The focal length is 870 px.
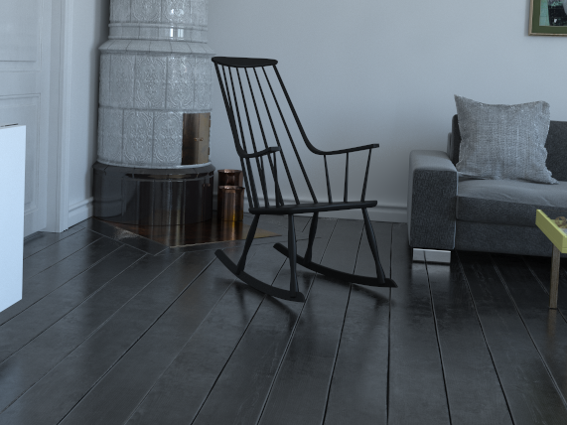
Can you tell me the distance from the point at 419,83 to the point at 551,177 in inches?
39.6

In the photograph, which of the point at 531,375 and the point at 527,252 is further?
the point at 527,252

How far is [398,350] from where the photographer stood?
313cm

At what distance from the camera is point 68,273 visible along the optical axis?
3.95 m

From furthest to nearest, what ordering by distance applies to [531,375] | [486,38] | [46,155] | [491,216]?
[486,38] → [46,155] → [491,216] → [531,375]

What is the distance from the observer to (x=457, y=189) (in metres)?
4.44

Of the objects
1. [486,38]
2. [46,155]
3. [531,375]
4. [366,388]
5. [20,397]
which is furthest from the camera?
[486,38]

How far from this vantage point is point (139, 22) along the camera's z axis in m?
5.04

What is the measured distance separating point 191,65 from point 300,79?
0.82 meters

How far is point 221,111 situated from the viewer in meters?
5.69

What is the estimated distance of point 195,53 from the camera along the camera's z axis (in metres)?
5.09

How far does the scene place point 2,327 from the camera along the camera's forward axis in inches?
124

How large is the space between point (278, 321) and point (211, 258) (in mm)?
1059

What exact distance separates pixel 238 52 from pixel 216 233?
1.32 metres

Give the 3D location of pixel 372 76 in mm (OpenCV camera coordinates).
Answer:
(569, -863, 5529)

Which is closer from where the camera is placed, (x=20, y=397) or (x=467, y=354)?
(x=20, y=397)

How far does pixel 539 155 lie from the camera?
480 cm

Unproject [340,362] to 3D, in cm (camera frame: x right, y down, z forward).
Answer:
(19, 49, 297)

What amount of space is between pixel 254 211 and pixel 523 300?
1226 millimetres

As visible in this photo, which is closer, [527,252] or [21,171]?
[21,171]

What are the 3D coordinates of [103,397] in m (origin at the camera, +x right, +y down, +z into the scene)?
(-0.52, 0.53, 2.57)

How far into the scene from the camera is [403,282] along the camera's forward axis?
4.10 meters

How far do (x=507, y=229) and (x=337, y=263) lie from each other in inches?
34.2
